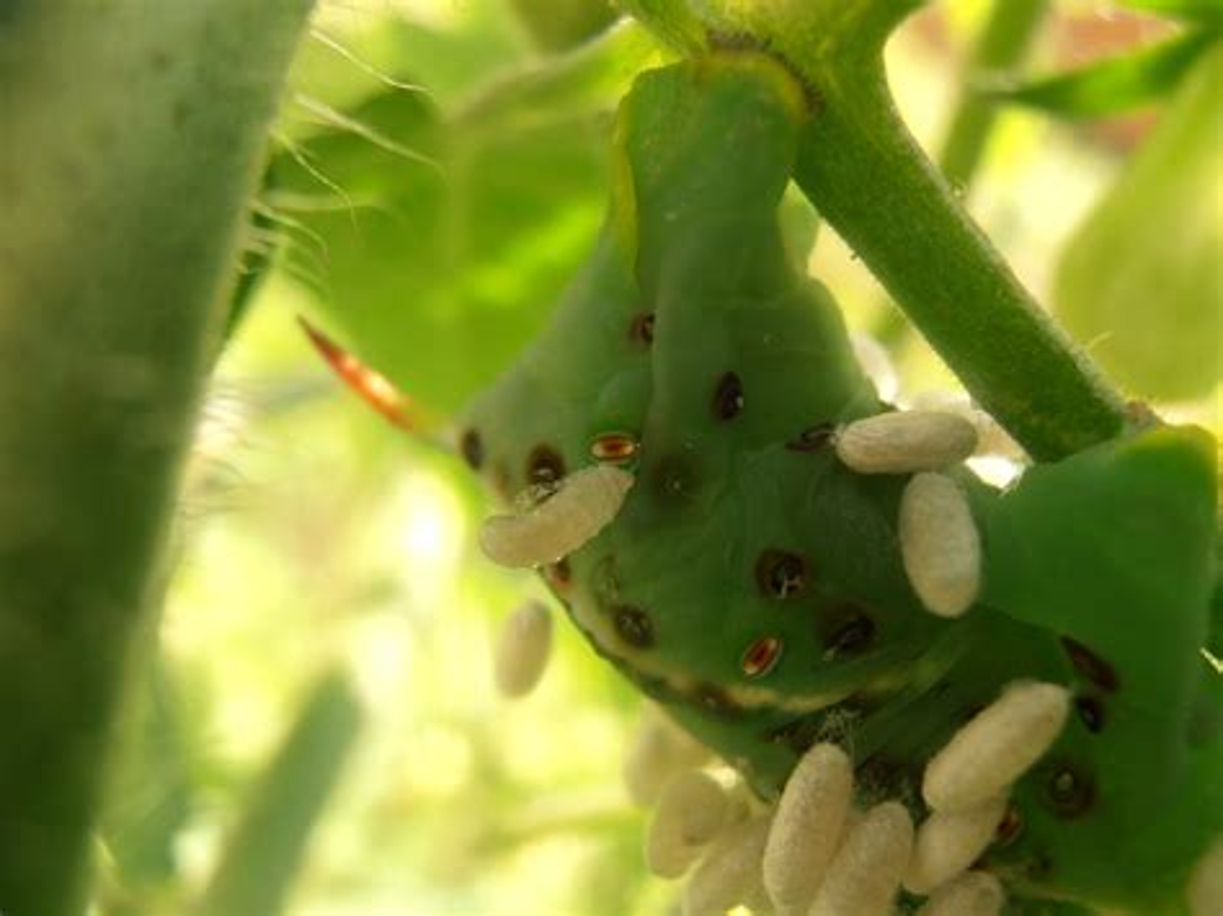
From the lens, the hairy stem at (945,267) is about 7.3 centimetres away.
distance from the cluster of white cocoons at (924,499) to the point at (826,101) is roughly 1.0 centimetres
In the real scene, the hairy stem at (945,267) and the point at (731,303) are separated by 0.5 centimetres, point to point.
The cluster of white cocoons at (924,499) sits 7.5 centimetres from the camera.
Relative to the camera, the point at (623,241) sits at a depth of 7.4 centimetres.
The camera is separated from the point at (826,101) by 7.2 centimetres.
